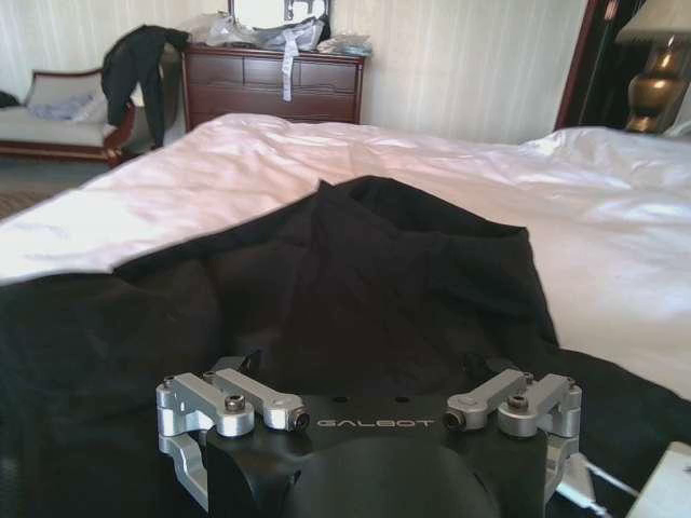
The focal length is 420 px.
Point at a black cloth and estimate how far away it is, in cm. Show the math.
Position in the image: (131, 64)
Edges: (102, 73), (162, 87)
Size in pixels = √((162 − 102)² + (87 − 73)²) = 62 px
True size ≈ 36.8 cm
Depth = focal length × true size ÷ size in pixels = 420 × 36.8 ÷ 62 = 249.3 cm
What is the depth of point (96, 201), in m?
0.527
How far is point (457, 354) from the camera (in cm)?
25.5
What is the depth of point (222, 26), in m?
2.635
